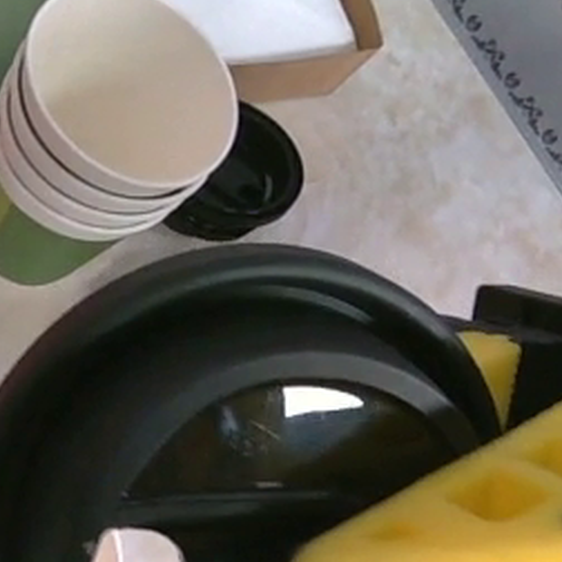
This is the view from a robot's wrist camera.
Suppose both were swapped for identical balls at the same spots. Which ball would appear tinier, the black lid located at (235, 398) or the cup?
The cup
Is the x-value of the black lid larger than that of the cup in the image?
Yes
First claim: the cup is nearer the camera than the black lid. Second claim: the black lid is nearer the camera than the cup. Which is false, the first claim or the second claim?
The first claim
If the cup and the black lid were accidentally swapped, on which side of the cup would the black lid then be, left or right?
Left
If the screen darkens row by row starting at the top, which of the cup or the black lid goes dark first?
The cup
